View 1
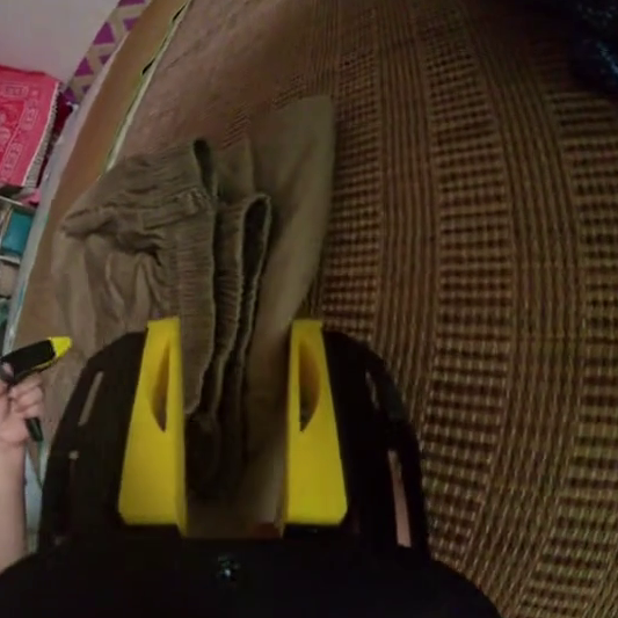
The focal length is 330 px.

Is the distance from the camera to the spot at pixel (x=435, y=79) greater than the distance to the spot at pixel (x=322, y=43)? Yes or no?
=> no
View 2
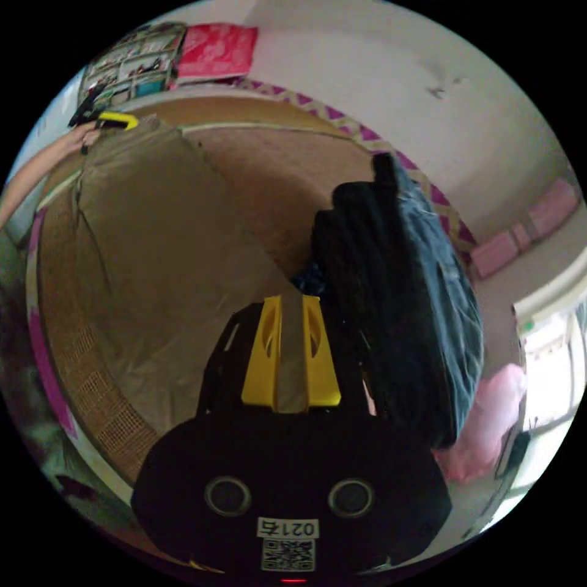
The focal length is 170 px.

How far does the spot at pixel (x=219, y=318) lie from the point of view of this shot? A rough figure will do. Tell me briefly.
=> 25 cm, roughly.
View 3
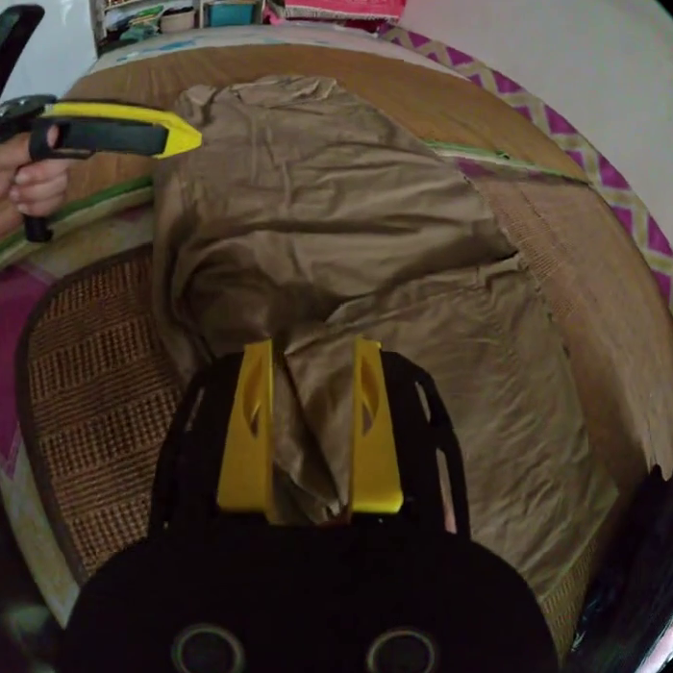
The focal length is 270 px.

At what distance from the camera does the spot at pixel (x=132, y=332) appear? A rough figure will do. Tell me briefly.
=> Estimated at 21 cm.
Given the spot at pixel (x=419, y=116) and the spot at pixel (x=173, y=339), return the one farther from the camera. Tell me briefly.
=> Farther: the spot at pixel (x=419, y=116)
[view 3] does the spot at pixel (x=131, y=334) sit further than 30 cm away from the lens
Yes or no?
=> no
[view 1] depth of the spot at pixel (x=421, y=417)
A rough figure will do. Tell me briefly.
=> The spot at pixel (x=421, y=417) sits about 16 cm away.
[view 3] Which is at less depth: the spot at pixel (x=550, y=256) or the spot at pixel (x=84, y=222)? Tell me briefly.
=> The spot at pixel (x=84, y=222) is nearer.
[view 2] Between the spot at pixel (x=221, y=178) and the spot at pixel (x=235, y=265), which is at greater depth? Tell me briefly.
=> the spot at pixel (x=221, y=178)
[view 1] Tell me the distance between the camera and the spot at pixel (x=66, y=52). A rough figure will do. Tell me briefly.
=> About 149 cm from the camera.
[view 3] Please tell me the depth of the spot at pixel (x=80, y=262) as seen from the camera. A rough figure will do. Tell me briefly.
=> Estimated at 21 cm.
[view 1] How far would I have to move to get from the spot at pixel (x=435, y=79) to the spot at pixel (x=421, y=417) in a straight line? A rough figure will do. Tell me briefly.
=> I'd say 22 cm.
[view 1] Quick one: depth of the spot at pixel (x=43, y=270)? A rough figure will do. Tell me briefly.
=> About 96 cm.
